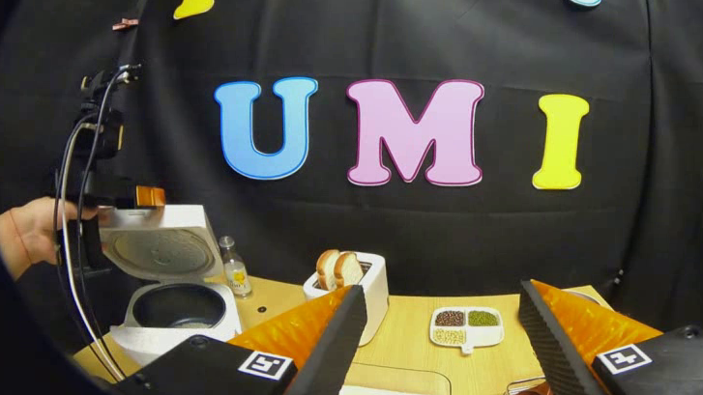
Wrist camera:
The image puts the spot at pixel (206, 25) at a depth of 75.8 cm.
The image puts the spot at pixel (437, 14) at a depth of 67.4 cm.
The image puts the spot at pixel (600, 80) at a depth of 61.4 cm.
